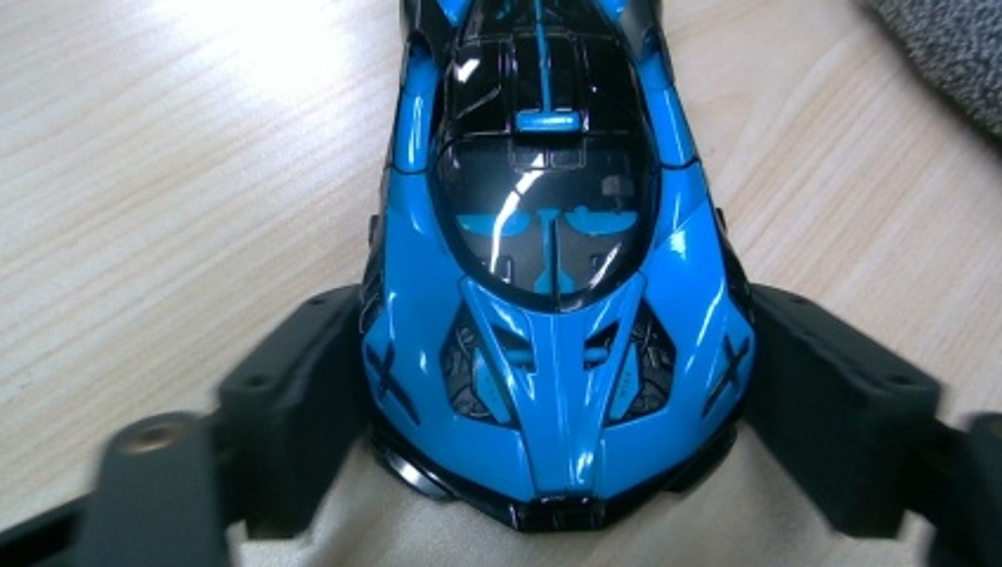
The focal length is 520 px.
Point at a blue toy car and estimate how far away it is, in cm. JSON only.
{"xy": [558, 336], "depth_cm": 7.7}
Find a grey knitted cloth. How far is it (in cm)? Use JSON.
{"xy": [948, 29], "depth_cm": 14.0}
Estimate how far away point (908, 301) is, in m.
0.115
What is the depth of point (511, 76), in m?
0.091
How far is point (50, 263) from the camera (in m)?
0.118
